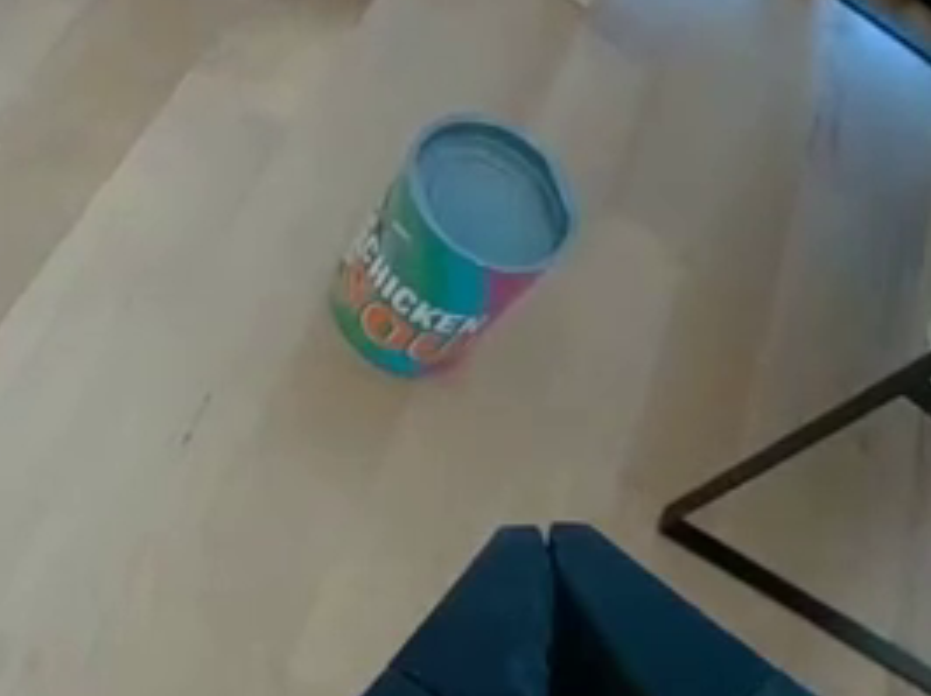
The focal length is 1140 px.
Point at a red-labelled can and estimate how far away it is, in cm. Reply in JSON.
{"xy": [442, 250], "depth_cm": 38.0}
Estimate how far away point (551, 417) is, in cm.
46.7
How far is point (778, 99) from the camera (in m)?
0.62
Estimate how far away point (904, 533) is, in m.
0.52
